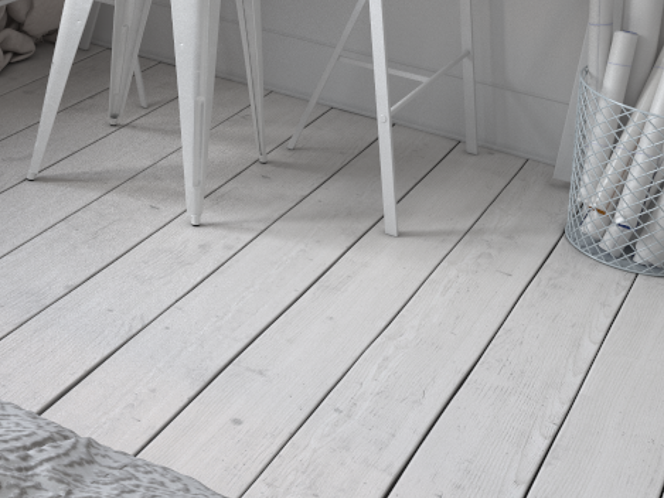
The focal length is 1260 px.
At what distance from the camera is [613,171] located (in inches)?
104

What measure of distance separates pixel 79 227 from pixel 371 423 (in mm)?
795

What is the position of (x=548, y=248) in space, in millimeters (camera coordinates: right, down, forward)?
(447, -3, 2692)

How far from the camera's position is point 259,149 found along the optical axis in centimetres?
290

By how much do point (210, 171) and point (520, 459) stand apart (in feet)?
3.63

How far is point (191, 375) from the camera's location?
2061mm

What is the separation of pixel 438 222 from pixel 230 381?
82 centimetres

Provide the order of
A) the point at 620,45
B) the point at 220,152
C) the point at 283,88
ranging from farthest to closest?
the point at 283,88
the point at 220,152
the point at 620,45

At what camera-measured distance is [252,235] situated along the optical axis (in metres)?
2.55

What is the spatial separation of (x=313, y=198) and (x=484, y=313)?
53cm

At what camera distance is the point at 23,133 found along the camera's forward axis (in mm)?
2866

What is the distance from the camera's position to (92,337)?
2118 millimetres

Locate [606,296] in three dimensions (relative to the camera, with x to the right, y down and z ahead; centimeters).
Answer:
(53, 9, 253)

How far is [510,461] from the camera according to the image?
1983 millimetres

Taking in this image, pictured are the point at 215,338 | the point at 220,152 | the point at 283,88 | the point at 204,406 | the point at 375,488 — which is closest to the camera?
the point at 375,488

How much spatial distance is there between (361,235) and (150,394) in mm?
768

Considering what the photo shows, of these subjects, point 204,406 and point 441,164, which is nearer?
point 204,406

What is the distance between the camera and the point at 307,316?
90.2 inches

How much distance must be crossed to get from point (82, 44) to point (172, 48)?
256 millimetres

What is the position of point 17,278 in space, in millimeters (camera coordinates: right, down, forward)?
(-575, 55, 2261)

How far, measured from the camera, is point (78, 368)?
2027mm

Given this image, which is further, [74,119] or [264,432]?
[74,119]

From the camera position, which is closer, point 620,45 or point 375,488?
point 375,488
